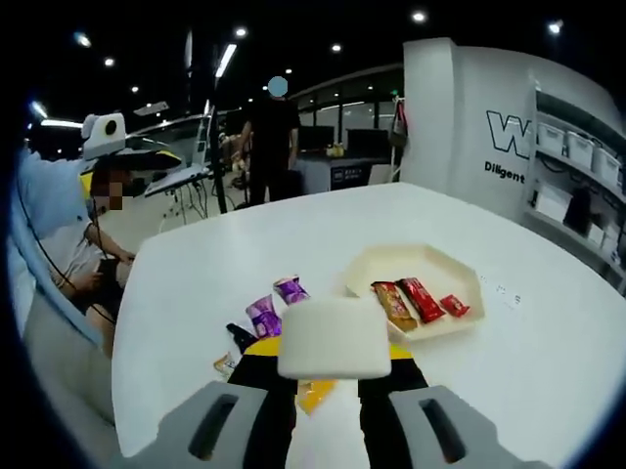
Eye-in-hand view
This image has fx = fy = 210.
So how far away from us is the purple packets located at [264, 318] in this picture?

22.7 cm

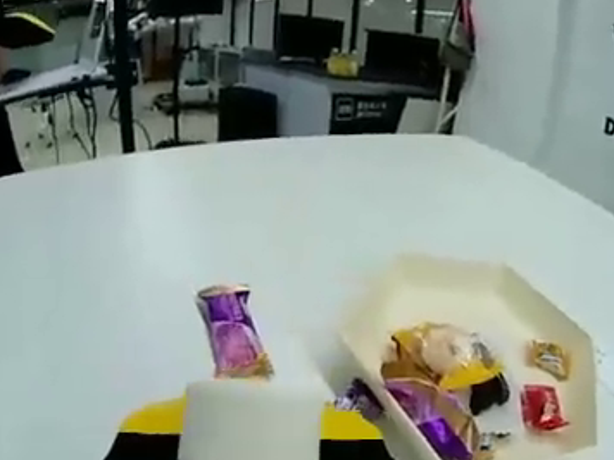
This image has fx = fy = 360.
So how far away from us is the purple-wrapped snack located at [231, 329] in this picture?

22.9 cm

